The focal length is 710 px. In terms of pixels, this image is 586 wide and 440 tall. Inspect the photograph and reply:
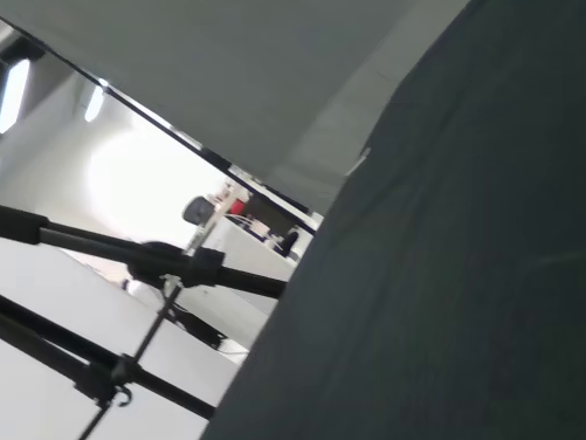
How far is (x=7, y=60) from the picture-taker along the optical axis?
678.3 centimetres

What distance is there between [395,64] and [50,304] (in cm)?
156.3

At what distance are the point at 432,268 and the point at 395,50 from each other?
4.524 ft

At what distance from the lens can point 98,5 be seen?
1.893 m

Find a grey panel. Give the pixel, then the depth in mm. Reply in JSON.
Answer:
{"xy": [222, 45], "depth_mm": 1801}

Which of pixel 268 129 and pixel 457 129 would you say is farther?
pixel 268 129

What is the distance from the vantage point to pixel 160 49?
1.889 meters

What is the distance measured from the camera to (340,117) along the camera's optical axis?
5.843 ft

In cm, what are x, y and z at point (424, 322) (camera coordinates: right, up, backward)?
(5.5, -4.3, -29.6)

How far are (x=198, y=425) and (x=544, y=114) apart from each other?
2123mm

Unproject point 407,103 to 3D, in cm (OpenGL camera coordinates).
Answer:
(11.3, 11.5, -70.5)

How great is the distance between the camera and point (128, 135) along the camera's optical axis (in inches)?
287.89

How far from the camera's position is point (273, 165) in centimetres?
194.1

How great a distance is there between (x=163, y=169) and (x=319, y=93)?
5.695 metres

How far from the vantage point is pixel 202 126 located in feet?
6.487

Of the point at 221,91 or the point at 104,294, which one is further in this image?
the point at 104,294

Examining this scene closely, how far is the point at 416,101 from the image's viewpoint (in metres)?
0.665

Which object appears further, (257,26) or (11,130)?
(11,130)
